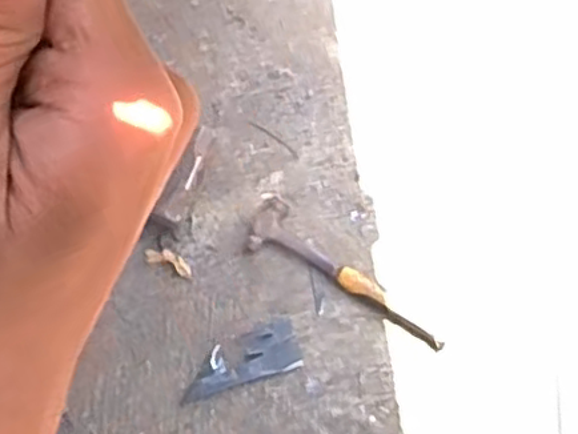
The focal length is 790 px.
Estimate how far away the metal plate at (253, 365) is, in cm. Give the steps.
Opposite edges: (182, 397), (303, 359)
Real size ≈ 18.4 cm
Size in the image = √((303 - 182)² + (397 - 359)²) = 127 px
Distance from the camera = focal length · real size / size in the image = 790 · 18.4 / 127 = 114.5 cm
